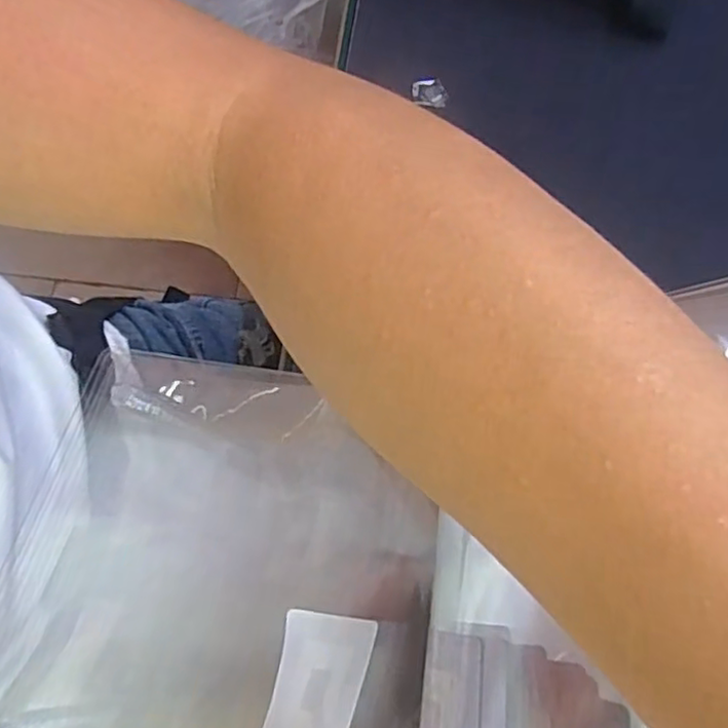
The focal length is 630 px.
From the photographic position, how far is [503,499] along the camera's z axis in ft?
0.38

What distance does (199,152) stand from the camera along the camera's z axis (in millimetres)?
161

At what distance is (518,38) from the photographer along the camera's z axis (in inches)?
14.41

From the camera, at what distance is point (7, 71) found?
0.15 m

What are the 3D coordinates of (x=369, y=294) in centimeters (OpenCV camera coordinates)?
(0.2, -1.5, 12.9)

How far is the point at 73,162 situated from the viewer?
160 mm

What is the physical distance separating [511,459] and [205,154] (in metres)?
0.11

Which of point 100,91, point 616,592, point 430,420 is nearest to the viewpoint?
point 616,592

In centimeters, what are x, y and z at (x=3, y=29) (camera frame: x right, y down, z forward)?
(-8.4, -7.9, 14.6)

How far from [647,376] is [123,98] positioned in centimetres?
13.6

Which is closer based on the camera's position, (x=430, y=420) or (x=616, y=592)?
(x=616, y=592)

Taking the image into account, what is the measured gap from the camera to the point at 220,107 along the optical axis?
158 millimetres

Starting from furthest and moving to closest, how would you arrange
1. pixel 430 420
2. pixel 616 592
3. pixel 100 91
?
1. pixel 100 91
2. pixel 430 420
3. pixel 616 592

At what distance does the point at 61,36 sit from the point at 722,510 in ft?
0.56

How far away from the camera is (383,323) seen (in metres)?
0.13

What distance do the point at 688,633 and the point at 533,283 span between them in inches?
2.27

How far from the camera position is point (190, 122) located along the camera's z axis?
0.16 meters

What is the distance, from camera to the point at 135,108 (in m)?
0.15

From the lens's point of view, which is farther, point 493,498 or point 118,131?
point 118,131

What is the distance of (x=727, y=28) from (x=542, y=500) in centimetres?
33.7

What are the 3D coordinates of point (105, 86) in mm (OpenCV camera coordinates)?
(-63, -69, 153)
